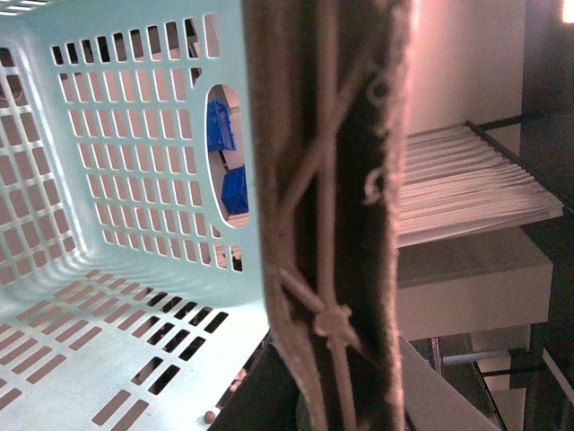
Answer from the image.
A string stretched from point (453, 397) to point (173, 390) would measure twenty centimetres.
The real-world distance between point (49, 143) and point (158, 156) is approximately eleven centimetres.
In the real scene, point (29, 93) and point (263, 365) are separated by thirty-two centimetres, point to point.
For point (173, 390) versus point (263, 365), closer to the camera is point (263, 365).
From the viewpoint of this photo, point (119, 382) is twenty-three centimetres away.
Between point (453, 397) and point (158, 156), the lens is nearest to point (453, 397).
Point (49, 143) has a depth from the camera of thirty-one centimetres.
